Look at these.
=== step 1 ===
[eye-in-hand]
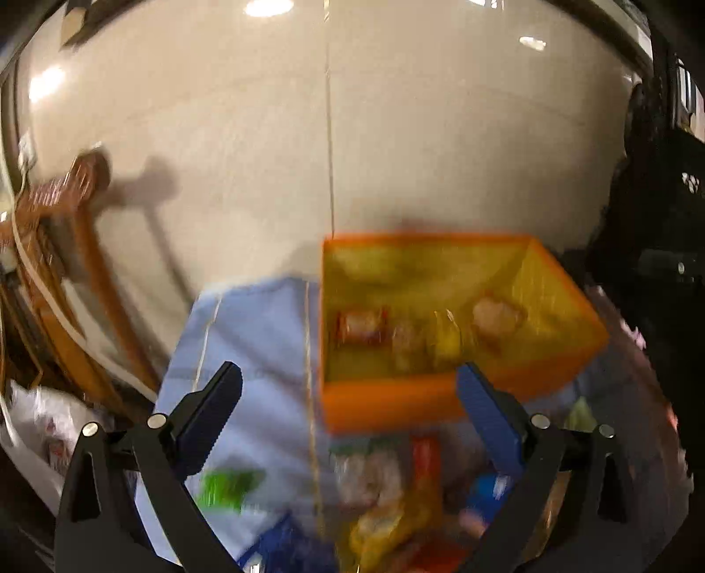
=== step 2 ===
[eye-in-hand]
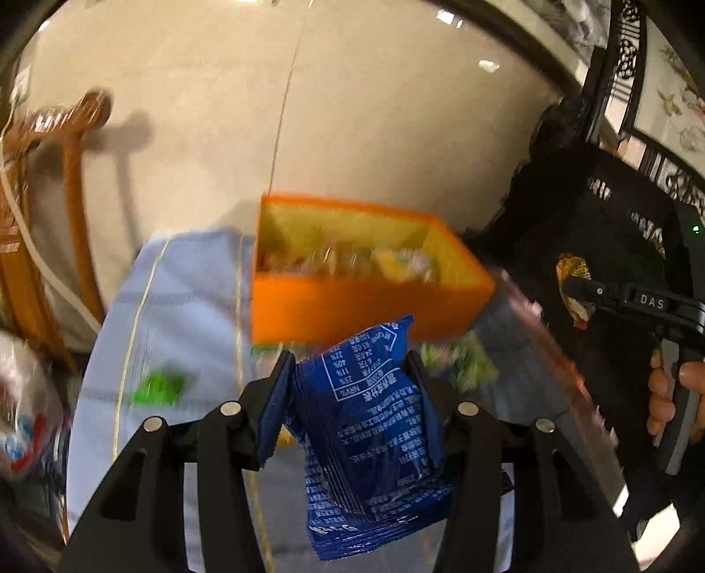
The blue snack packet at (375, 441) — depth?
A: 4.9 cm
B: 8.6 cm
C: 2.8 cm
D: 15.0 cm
B
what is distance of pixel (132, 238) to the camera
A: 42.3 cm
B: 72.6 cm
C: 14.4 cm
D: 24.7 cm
A
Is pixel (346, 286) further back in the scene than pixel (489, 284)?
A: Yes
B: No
B
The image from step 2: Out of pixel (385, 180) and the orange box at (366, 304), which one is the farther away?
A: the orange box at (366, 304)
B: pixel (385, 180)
B
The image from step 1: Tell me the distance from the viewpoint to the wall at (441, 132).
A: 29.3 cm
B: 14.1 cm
A
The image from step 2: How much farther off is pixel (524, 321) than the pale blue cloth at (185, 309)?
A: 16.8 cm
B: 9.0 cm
A
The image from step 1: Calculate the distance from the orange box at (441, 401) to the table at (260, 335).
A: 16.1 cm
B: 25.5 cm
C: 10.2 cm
B
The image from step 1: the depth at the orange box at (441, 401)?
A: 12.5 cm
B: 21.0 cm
B
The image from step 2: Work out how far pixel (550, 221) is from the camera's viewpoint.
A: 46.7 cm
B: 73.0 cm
A
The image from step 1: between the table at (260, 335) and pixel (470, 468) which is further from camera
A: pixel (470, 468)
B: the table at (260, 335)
B
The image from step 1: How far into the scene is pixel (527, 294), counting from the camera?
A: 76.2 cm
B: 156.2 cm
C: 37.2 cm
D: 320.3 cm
C
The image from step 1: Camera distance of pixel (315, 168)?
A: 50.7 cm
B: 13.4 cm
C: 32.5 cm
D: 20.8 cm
C
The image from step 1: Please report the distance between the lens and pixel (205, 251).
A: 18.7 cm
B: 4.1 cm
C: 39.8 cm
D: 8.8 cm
C
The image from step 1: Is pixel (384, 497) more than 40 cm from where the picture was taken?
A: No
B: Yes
A
